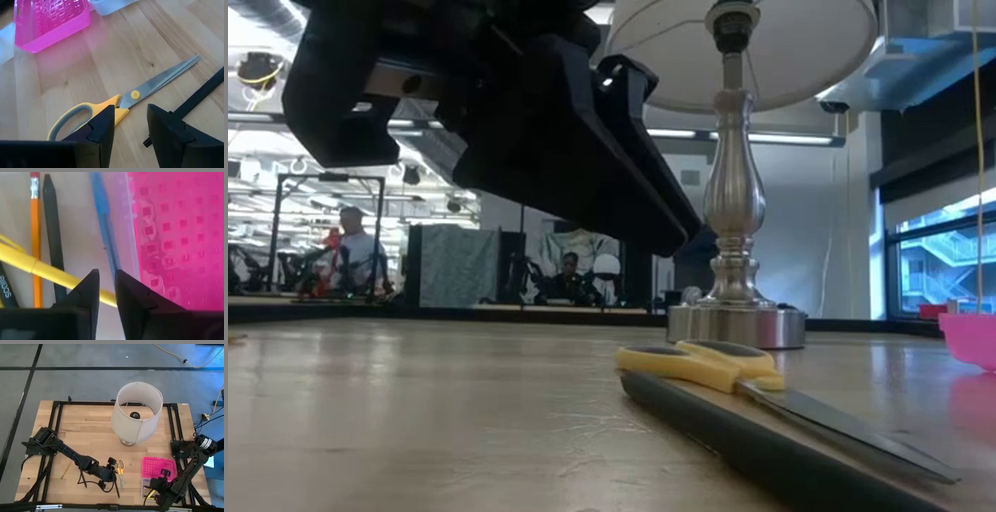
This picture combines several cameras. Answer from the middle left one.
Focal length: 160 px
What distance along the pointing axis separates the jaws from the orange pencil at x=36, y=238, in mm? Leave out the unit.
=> 19
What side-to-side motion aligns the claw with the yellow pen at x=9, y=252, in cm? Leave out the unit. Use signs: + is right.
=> -6.6
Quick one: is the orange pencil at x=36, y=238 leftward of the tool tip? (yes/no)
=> Yes.
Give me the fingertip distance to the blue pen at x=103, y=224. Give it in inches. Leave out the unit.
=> 1.9
